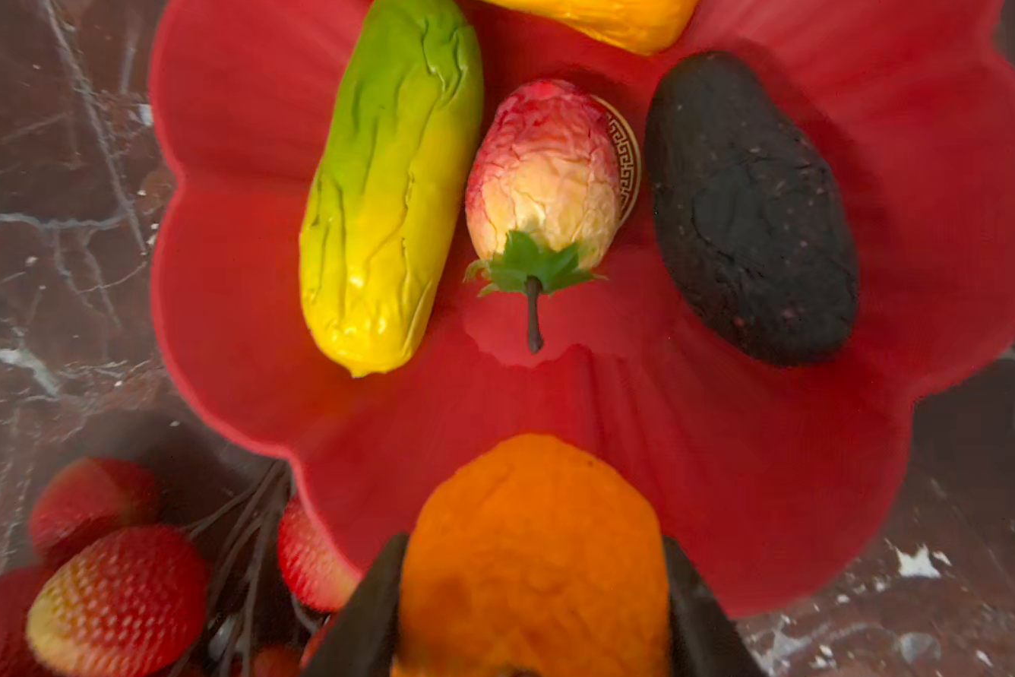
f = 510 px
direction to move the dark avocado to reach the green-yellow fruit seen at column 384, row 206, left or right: left
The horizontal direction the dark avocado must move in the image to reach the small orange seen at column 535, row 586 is left.
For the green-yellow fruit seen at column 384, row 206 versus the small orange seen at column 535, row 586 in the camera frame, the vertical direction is up.
